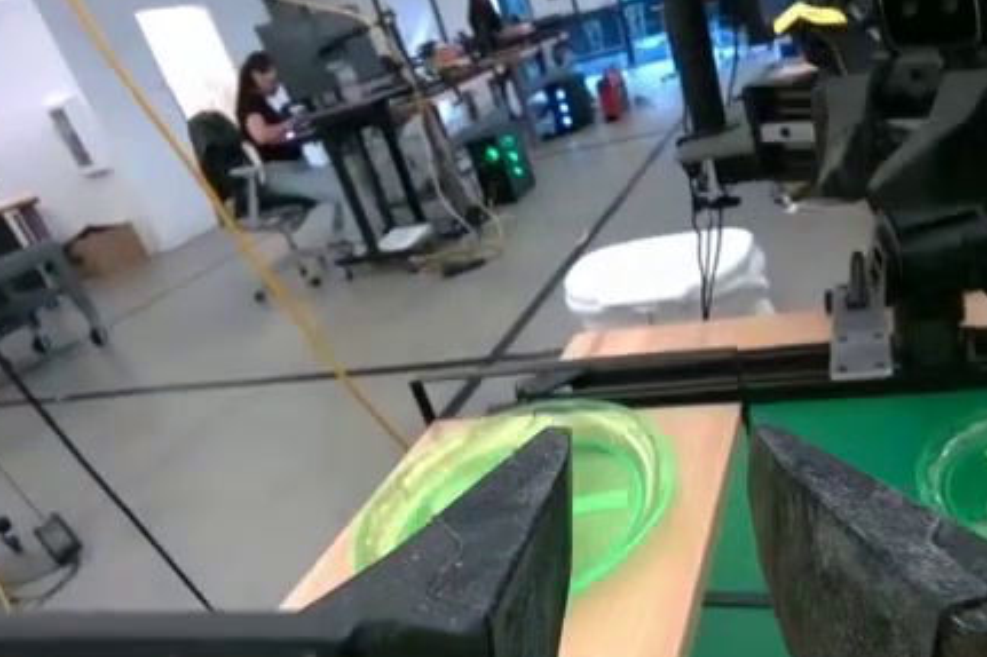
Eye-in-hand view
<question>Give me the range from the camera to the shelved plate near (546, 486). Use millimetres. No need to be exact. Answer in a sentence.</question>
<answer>Along the camera's viewing axis, the shelved plate near (546, 486) is 83 millimeters out.</answer>
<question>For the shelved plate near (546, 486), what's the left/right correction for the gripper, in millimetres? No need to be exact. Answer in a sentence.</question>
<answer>The TCP must translate sideways to align with the shelved plate near (546, 486), by 16 millimeters left.</answer>
